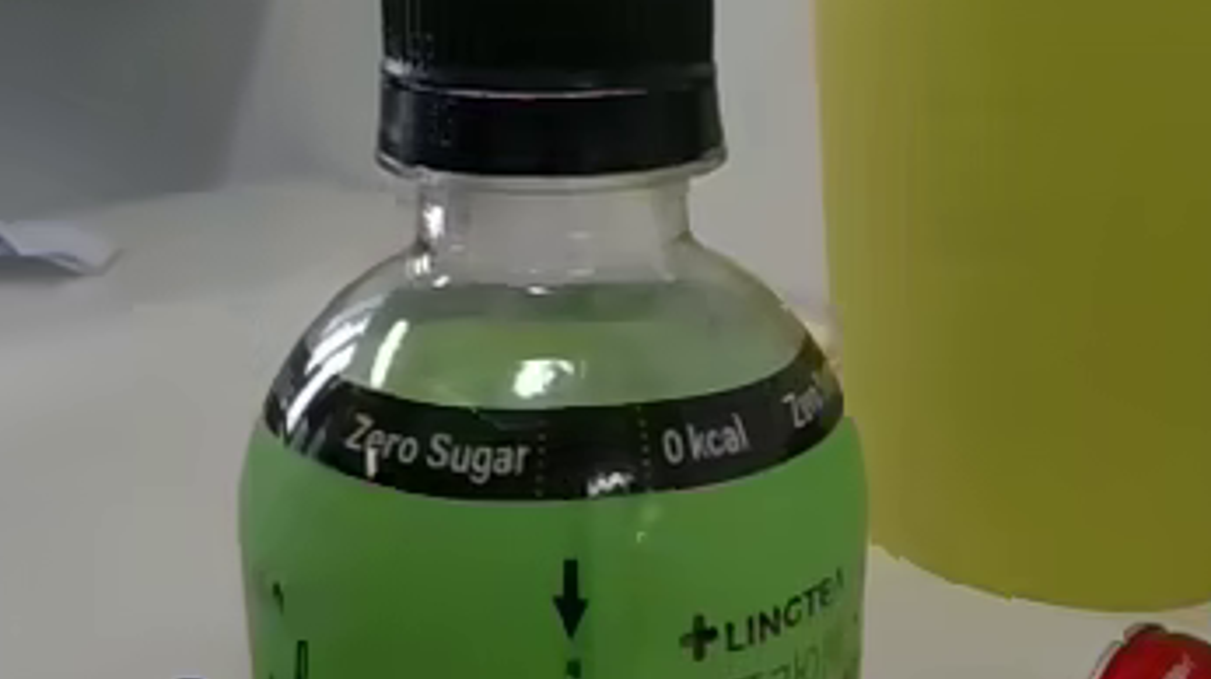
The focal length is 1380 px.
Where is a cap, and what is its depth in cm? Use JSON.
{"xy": [502, 43], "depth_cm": 11.6}
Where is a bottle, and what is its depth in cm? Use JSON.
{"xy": [554, 589], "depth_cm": 11.4}
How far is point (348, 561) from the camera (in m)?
0.117
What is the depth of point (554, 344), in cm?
11.9
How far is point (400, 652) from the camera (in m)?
0.117
